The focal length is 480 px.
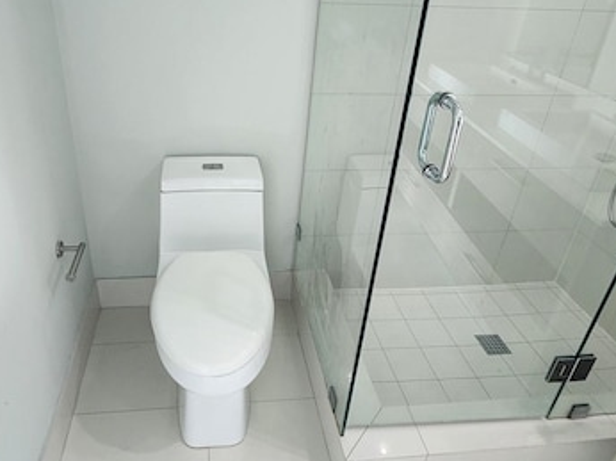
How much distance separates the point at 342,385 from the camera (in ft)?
5.08

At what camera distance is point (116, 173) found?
69.6 inches

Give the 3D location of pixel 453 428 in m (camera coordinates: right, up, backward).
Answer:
(0.43, -0.60, -1.63)

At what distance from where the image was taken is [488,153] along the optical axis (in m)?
1.77

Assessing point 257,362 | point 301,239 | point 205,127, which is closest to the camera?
point 257,362

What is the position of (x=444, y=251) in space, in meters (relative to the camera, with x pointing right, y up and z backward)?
(0.47, -0.06, -1.78)

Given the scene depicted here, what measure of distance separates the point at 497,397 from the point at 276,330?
34.3 inches

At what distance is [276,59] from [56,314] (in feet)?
3.70

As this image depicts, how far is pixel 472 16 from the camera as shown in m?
1.50

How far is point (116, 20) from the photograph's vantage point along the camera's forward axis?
4.79 ft

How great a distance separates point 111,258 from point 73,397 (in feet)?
1.81

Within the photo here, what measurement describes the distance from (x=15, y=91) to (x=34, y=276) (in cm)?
51

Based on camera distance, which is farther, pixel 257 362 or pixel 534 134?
pixel 534 134

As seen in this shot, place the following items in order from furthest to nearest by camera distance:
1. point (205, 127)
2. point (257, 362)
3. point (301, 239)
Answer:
point (301, 239)
point (205, 127)
point (257, 362)

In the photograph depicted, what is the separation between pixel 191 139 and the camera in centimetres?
175

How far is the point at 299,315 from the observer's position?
216 cm

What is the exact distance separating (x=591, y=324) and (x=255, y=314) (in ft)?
3.33

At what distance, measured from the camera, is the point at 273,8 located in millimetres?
1544

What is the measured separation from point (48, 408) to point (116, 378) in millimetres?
379

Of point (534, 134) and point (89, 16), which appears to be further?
point (534, 134)

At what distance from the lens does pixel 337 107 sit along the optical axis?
152cm

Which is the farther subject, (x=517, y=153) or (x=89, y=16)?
(x=517, y=153)

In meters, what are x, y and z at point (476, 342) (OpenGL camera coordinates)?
(0.55, -0.36, -1.73)
